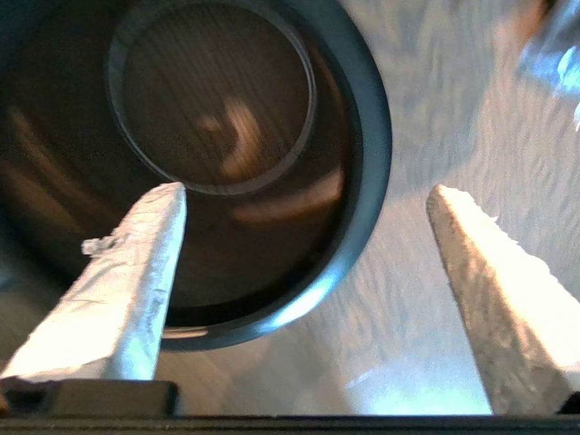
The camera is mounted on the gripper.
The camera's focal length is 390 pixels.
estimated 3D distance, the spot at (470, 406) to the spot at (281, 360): 14.8 inches
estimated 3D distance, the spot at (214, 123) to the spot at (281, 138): 3.3 inches
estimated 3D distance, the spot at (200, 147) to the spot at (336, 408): 20.0 inches
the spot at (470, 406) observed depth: 28.4 inches
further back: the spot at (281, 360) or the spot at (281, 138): The spot at (281, 360)
